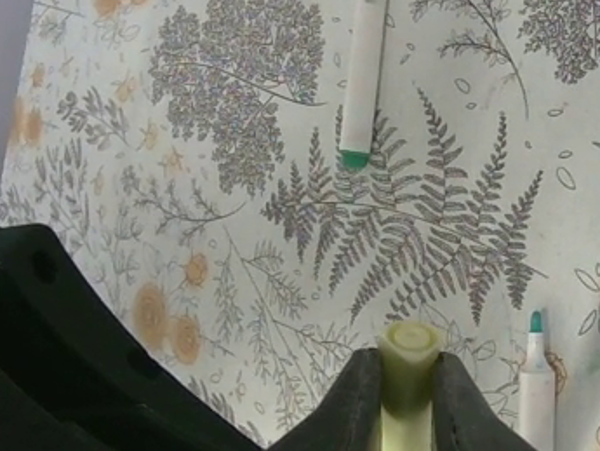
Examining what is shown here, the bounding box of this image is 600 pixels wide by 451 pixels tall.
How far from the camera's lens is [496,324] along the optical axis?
26.6cm

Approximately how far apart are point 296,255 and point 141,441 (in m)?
0.182

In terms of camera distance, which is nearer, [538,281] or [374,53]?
[538,281]

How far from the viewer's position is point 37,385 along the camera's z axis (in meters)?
0.179

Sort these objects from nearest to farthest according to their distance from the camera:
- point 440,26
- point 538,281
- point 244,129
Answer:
point 538,281 → point 440,26 → point 244,129

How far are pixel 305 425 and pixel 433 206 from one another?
0.656 feet

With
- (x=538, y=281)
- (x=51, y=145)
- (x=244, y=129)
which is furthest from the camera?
(x=51, y=145)

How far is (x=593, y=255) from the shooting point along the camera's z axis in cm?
23.9

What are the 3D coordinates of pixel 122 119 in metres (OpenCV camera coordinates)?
(-0.107, -0.065, 0.493)

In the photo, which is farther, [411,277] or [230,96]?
[230,96]

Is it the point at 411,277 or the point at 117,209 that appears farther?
the point at 117,209

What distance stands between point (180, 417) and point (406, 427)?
0.064m

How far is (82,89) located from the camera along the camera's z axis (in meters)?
0.539

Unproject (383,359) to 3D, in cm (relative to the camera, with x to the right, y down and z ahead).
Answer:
(1.6, 2.5, 13.8)

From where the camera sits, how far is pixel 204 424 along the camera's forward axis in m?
0.186

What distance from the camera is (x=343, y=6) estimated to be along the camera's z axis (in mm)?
342

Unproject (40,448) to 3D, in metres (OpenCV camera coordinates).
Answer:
(-0.051, 0.045, 0.156)

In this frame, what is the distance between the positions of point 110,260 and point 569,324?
0.326 metres

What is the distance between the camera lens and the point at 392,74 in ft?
1.037

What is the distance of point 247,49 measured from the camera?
0.396 meters

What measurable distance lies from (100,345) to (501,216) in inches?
5.90

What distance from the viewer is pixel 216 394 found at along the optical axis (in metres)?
0.398

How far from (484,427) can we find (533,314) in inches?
6.30
